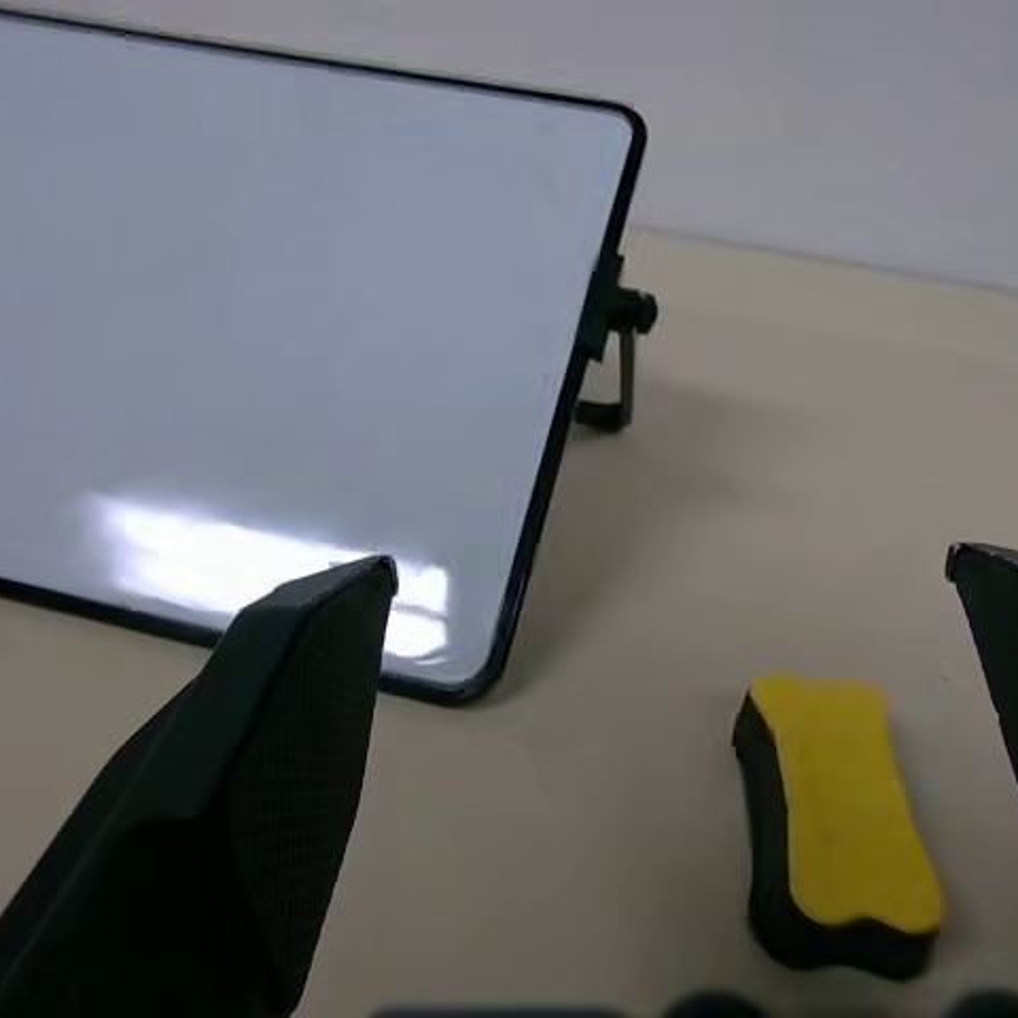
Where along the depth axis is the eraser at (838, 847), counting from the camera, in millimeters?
185 mm
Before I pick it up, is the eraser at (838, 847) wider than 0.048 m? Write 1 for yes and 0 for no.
0
